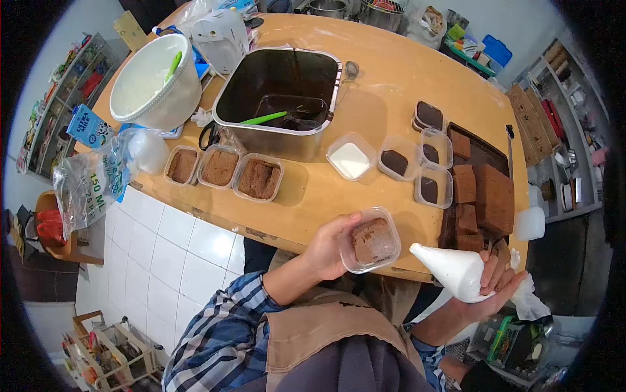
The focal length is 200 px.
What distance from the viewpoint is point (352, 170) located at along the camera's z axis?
13.87 inches

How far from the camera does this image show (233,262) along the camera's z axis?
1.021 m

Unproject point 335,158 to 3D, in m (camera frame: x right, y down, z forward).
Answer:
(0.041, -0.071, 0.358)

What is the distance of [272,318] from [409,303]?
1.382 feet

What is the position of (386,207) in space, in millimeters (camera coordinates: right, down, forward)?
(134, 18, 350)

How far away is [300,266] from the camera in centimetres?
26.3

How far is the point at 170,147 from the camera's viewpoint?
1.225 feet

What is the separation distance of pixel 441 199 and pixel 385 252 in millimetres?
208

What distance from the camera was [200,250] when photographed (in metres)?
1.027

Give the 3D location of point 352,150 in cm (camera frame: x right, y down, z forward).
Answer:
(7.3, -8.7, 36.1)

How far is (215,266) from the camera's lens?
39.81 inches

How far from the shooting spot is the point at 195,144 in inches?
14.46

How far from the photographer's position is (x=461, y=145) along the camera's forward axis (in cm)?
36.6

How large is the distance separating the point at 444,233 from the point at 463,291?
0.181m

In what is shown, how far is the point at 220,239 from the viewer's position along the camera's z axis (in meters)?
1.048

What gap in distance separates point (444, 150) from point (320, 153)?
0.283m

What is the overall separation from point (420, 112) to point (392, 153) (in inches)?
4.42
